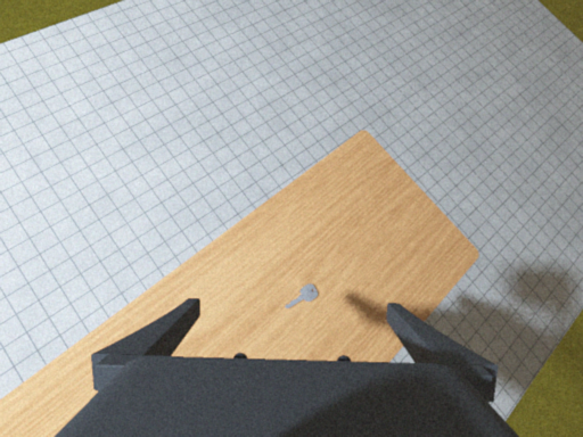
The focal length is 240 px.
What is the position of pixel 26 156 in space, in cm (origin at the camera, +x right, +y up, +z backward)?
(-33.3, 7.8, -29.8)

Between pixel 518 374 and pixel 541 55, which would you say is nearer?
pixel 518 374

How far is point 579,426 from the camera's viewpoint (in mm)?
1214

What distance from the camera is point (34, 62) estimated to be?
329mm

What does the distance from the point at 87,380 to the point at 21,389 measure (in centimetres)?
6.0

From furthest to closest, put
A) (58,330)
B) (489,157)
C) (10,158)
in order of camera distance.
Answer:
1. (489,157)
2. (10,158)
3. (58,330)

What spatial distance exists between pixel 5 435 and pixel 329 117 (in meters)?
0.52

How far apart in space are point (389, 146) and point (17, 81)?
1.754 ft

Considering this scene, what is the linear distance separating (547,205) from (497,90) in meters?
0.23

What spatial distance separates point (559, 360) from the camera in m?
1.28

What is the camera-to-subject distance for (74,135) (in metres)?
0.31

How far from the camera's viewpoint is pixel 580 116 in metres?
0.46

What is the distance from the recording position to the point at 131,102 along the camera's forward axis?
335 millimetres

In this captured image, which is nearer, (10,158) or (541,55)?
(10,158)

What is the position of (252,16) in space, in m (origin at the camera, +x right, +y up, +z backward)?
(-0.067, 0.344, -0.403)

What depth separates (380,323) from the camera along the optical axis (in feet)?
1.01

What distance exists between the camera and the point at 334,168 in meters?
0.35

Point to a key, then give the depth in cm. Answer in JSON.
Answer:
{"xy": [304, 295], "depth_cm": 30.0}
